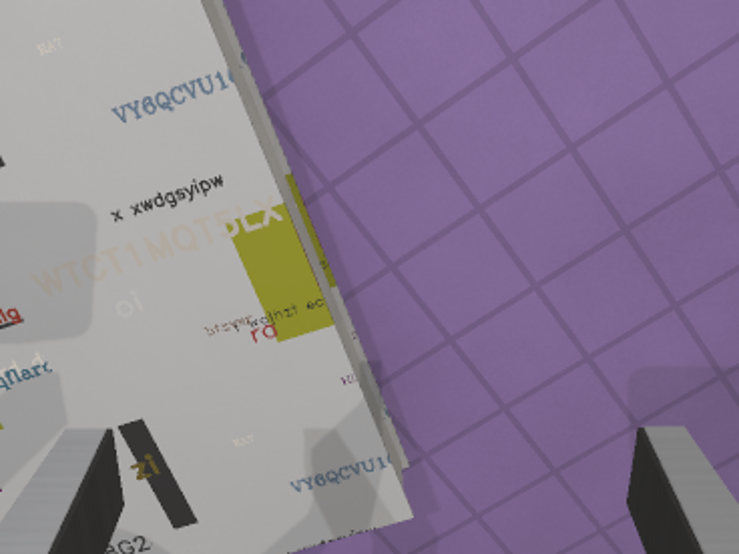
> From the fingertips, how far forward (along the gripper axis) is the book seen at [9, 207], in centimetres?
About 6.2 cm.
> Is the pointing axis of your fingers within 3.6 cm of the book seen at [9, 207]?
No.
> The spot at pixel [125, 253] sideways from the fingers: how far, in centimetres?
Left by 4.9 cm.
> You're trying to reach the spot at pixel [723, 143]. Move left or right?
Right.
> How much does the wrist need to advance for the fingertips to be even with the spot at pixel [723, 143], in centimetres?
About 8.4 cm.
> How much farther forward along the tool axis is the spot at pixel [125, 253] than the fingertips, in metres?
About 0.062 m.
